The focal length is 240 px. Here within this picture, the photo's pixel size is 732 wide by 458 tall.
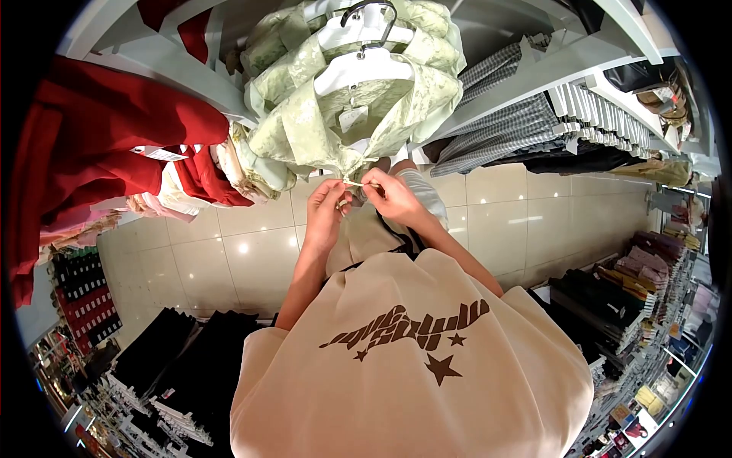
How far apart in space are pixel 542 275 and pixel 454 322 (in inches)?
82.61

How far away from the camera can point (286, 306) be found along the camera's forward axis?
44.3 cm

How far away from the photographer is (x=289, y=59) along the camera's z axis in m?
0.255

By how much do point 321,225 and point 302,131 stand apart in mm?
180

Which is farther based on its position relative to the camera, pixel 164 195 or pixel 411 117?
pixel 164 195

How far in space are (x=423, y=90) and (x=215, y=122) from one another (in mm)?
304

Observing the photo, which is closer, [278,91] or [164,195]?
[278,91]

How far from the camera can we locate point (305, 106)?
0.870ft

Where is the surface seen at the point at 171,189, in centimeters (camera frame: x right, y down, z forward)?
(-62.5, -13.6, 53.0)

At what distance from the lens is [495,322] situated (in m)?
0.248

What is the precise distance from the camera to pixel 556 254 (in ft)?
6.198

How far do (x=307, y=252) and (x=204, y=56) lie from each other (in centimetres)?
39.6

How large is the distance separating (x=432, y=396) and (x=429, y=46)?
18.50 inches

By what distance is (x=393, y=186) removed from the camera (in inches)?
16.81

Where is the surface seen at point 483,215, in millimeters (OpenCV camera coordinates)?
(801, -128, 1539)

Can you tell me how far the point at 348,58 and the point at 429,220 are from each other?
1.040 feet

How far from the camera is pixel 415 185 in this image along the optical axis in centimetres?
75.7

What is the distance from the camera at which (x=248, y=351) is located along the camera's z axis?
0.349m

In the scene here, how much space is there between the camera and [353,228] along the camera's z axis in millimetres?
531

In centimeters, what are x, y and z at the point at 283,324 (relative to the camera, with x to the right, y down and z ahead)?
(-17.8, 18.6, 43.1)
